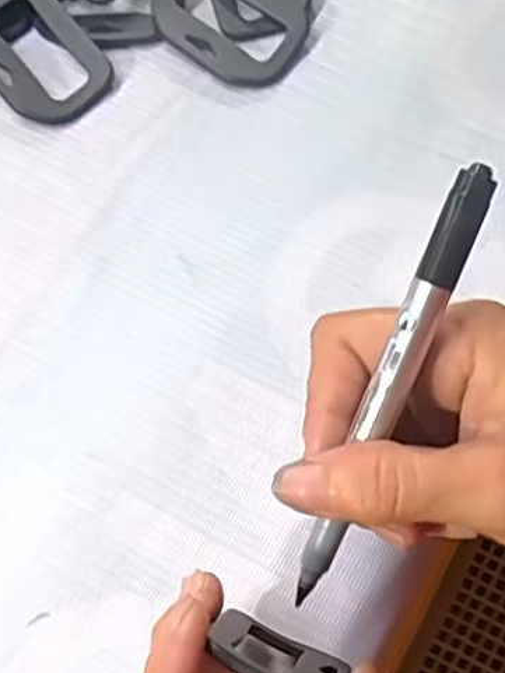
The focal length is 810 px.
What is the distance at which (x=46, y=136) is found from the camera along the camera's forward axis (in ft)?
1.13

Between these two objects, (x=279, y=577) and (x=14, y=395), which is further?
(x=14, y=395)

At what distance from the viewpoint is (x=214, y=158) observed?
33.3cm

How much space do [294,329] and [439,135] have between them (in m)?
0.10

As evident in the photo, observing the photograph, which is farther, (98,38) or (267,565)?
(98,38)

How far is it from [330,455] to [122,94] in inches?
8.04

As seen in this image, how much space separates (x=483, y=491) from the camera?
7.35 inches

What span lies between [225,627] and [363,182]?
0.577ft

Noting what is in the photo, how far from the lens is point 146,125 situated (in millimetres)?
344

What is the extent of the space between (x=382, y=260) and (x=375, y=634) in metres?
0.14

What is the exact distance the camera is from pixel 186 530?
10.46 inches

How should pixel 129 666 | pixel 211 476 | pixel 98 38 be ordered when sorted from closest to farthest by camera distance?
pixel 129 666, pixel 211 476, pixel 98 38

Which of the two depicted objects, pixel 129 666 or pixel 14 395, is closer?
pixel 129 666

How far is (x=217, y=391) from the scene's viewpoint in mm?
291

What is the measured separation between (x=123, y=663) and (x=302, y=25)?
0.26 meters

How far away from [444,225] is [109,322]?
0.482ft

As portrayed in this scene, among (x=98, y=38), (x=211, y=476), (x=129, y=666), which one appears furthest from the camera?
(x=98, y=38)

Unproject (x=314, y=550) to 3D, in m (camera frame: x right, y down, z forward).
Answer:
(0.017, 0.060, 0.219)

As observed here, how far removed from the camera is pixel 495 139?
0.32m

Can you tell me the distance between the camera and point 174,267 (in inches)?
12.40

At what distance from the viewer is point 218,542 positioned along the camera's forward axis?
0.26 m

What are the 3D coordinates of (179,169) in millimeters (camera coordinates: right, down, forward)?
(-28, -61, 333)

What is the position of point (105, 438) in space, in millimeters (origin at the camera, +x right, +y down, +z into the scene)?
(-52, 37, 284)
